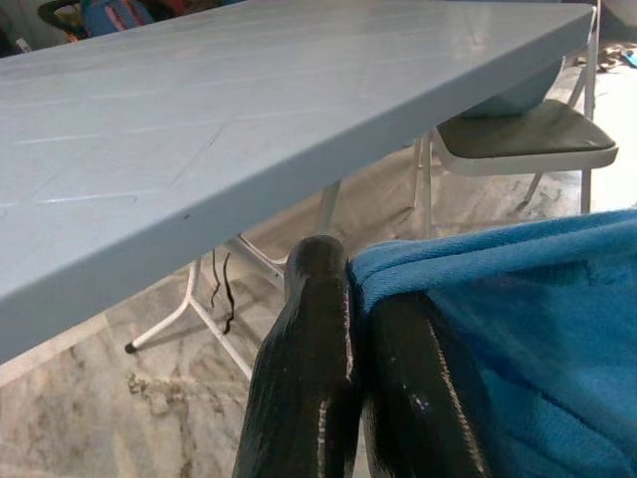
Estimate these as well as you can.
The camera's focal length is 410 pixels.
Can you tell me whether point (455, 257) or point (209, 205) is closer to the camera?
point (455, 257)
Can you tell me whether point (249, 169) or point (84, 131) is closer to the camera?
point (249, 169)
Can you tell me whether point (224, 183) or point (565, 381) is closer to the camera?
point (565, 381)
Can you tell how far point (200, 175) is from the camera?
261 mm
